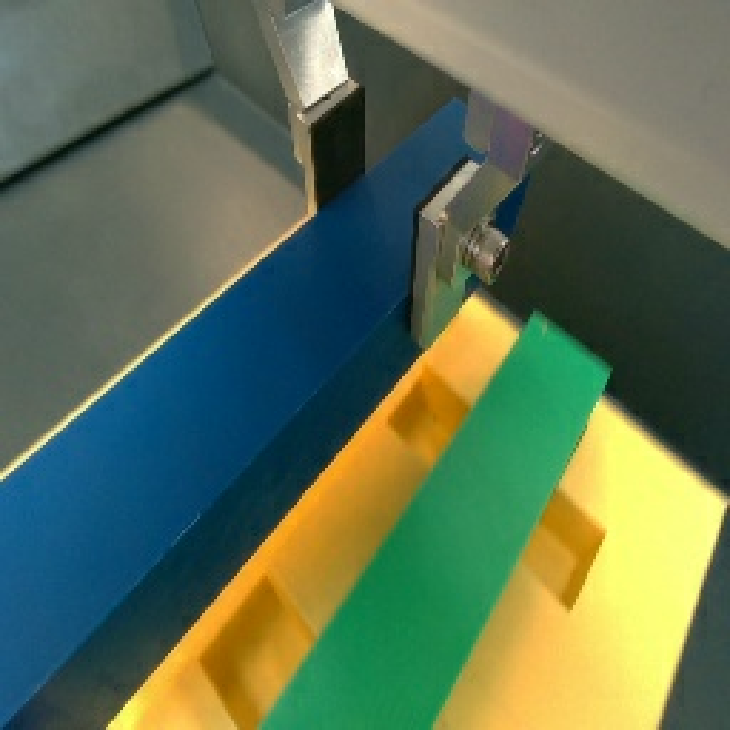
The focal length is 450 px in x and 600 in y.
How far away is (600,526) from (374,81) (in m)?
0.261

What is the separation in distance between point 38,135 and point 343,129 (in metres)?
0.344

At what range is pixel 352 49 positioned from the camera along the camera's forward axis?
32.4 centimetres

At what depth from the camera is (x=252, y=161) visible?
1.222 feet

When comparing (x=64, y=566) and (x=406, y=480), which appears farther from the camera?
(x=406, y=480)

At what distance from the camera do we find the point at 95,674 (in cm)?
9.2

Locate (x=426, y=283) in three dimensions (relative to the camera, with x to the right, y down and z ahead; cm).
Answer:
(1.8, -1.6, 11.6)

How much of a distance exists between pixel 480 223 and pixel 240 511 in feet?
0.255

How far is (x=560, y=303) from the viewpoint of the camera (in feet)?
0.928

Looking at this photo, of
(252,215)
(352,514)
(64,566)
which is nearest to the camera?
(64,566)

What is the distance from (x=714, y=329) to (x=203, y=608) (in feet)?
0.864

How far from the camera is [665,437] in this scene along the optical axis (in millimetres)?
267

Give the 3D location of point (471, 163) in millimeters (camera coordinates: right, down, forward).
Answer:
(29, -39, 114)

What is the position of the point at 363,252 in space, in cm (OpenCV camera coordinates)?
(0.2, -2.5, 13.1)

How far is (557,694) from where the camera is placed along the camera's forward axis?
0.507 feet

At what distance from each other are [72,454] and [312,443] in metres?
0.056

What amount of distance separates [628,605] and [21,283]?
372 millimetres

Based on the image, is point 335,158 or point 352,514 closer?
point 335,158

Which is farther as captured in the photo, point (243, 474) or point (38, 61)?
point (38, 61)

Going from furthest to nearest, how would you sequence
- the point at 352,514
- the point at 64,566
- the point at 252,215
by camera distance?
the point at 252,215 > the point at 352,514 > the point at 64,566

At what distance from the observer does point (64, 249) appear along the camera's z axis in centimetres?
31.5

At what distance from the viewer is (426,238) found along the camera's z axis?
0.108 meters

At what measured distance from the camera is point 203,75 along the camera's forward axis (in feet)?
1.398
